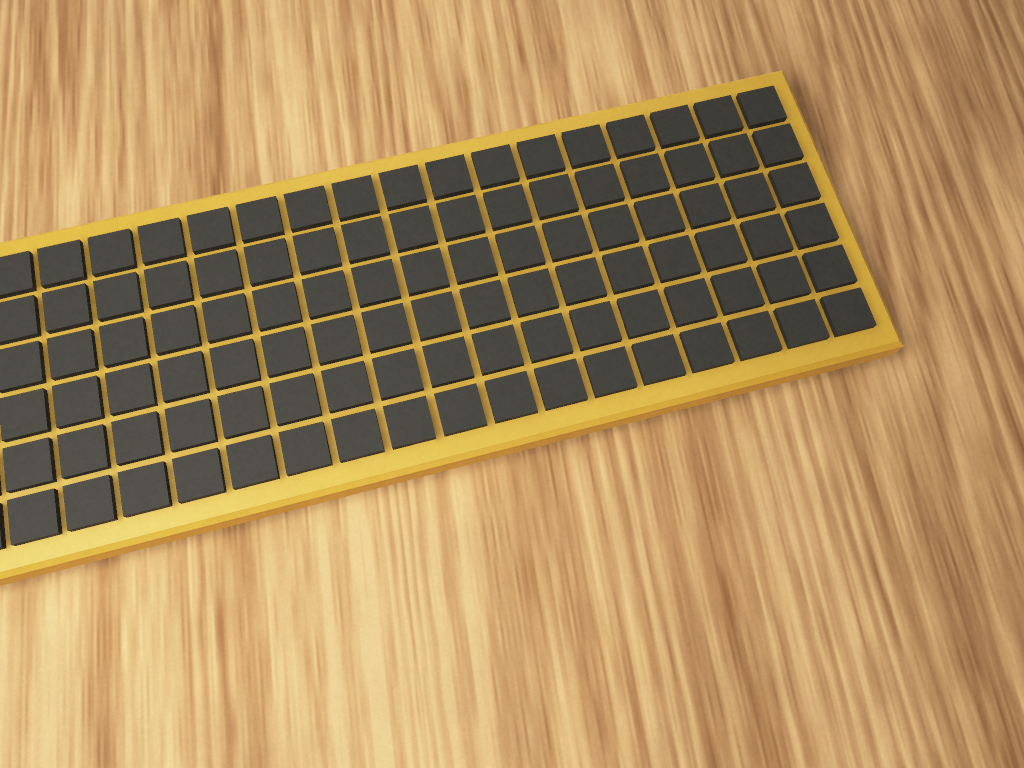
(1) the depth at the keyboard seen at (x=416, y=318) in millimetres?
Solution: 318
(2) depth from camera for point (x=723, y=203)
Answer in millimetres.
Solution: 335
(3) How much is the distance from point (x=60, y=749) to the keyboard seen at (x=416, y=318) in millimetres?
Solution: 191
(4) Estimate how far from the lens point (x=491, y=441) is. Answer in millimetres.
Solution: 306
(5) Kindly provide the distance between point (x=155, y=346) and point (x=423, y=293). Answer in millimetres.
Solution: 100
